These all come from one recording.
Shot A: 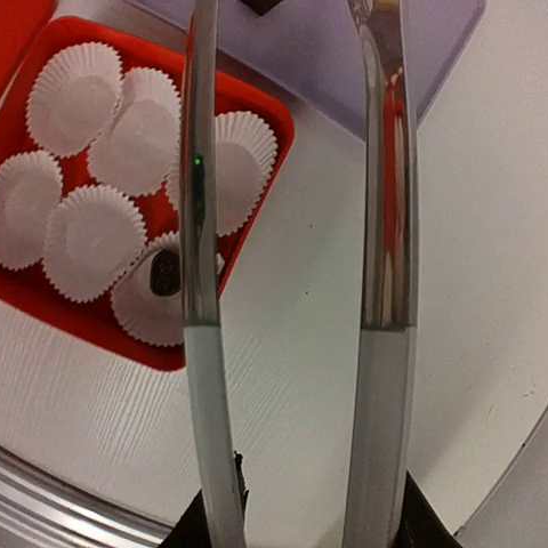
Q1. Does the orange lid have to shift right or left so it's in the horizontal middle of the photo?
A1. right

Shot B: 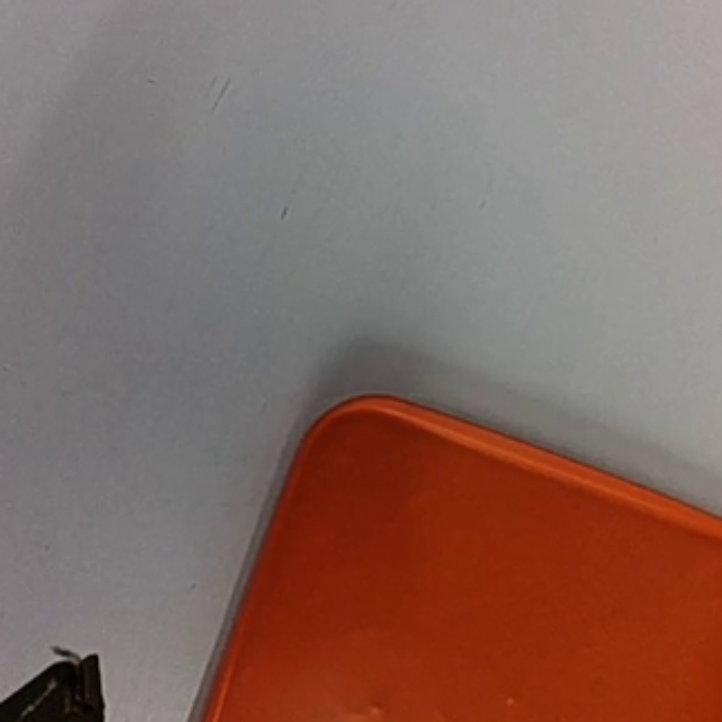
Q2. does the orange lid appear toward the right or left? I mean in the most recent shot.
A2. right

